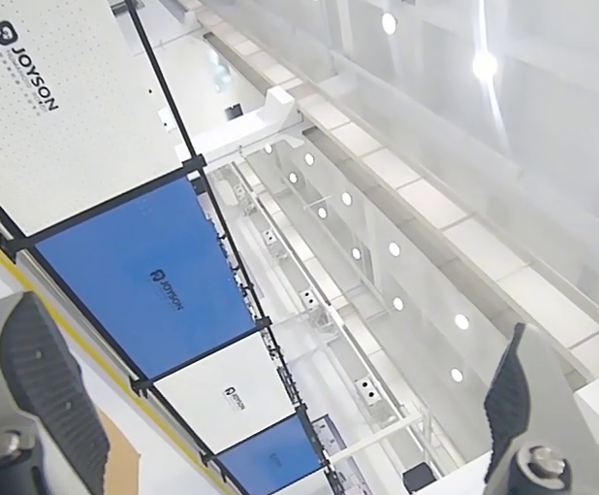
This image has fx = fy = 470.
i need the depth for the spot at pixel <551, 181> Approximately 5.38 m.
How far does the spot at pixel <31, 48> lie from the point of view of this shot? The spot at pixel <31, 48> sits about 2.05 m away.
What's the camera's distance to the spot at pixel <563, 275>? It's about 5.59 m away.
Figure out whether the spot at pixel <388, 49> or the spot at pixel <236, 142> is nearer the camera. The nearer one is the spot at pixel <388, 49>.
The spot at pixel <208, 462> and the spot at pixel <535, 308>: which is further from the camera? My answer is the spot at pixel <535, 308>.
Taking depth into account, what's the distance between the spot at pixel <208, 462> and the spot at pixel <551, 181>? ~4.81 m
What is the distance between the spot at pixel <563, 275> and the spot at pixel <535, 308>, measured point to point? My estimate is 0.63 m.
